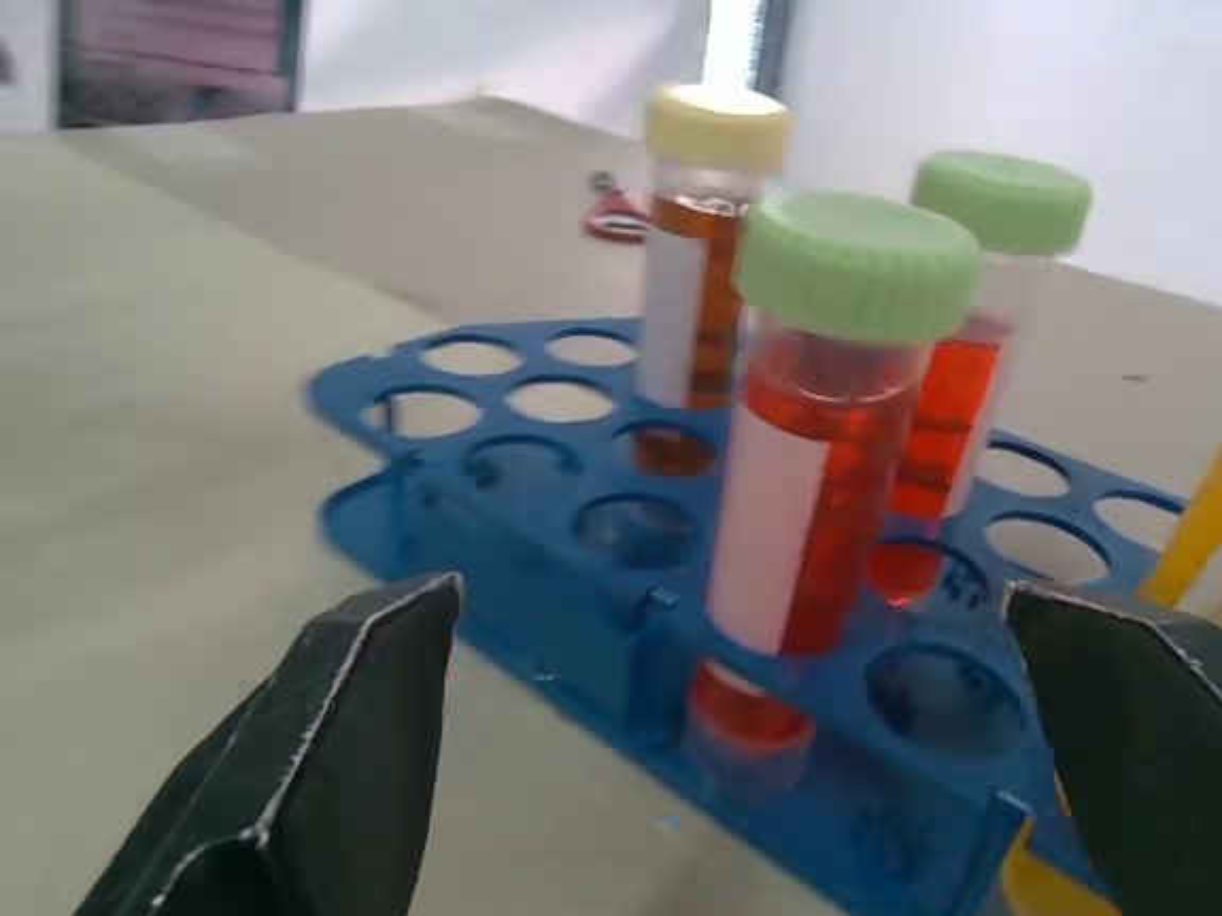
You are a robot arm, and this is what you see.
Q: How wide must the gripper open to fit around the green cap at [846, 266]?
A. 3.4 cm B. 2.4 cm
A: A.
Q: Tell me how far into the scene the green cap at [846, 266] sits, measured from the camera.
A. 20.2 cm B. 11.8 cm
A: B.
